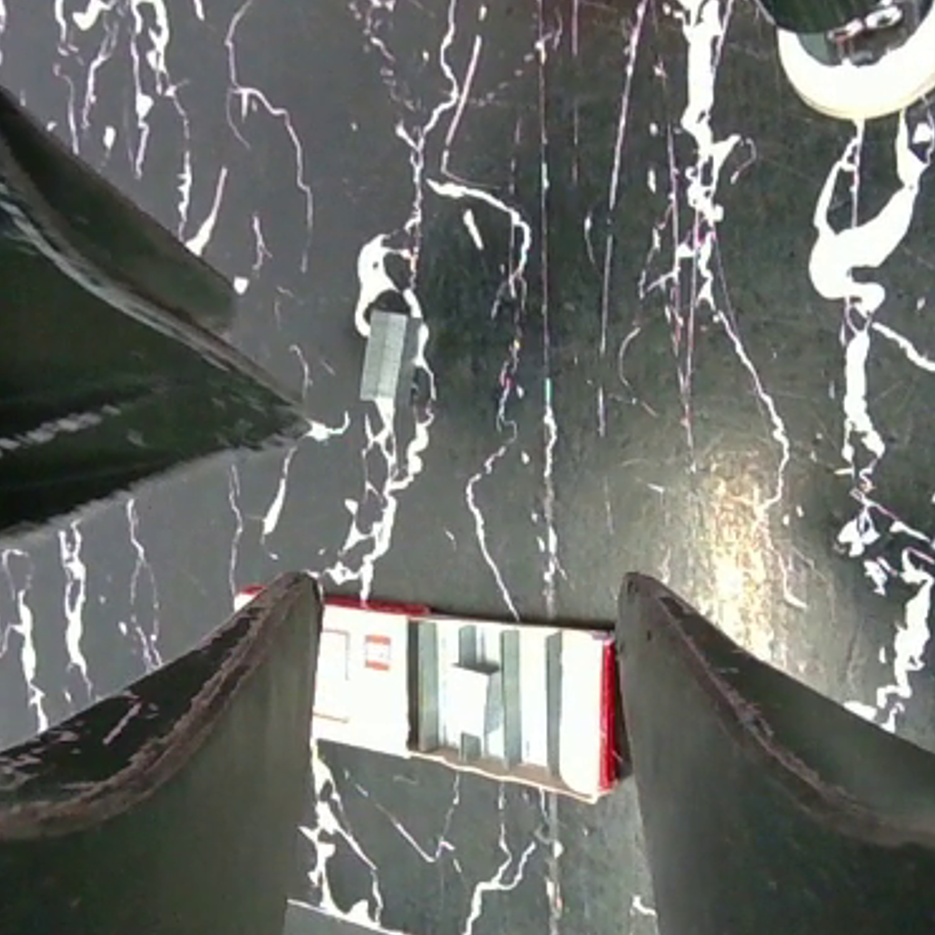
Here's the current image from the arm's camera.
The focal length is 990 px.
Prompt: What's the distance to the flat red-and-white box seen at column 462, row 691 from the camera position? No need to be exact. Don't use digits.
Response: twenty-six centimetres

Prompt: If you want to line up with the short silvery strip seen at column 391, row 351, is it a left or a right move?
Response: left

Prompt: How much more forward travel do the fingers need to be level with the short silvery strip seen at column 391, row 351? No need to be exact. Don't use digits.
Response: thirteen centimetres

